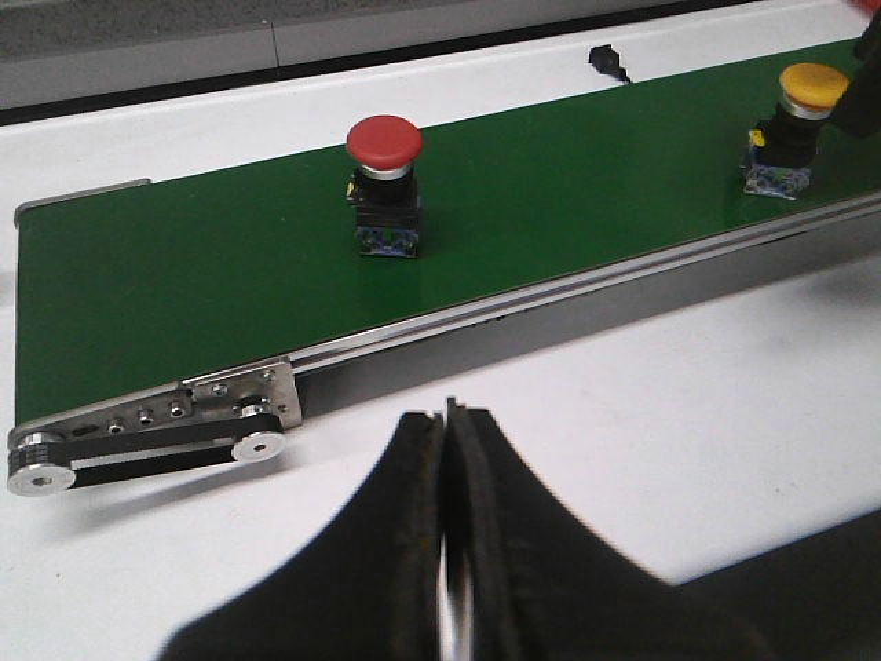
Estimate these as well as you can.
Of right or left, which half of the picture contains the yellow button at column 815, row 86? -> right
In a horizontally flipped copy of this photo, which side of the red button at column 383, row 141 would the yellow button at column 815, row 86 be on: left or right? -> left
